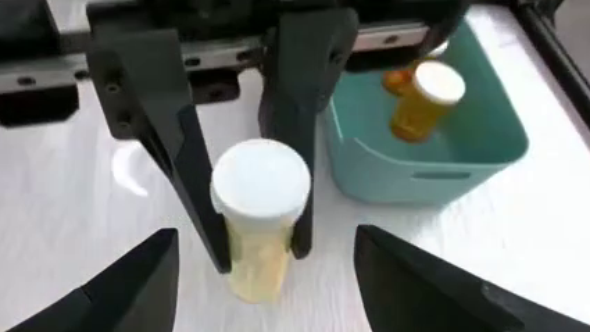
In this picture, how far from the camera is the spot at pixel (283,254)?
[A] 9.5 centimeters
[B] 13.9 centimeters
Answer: B
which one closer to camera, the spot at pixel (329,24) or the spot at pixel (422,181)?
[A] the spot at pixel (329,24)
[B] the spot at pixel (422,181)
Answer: A
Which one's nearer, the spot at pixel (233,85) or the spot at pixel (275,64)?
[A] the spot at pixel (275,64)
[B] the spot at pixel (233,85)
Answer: A
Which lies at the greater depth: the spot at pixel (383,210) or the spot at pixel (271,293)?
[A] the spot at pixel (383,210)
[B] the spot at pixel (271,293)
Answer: A
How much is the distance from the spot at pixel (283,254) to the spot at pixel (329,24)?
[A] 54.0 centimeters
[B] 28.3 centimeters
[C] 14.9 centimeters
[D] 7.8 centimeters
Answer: D
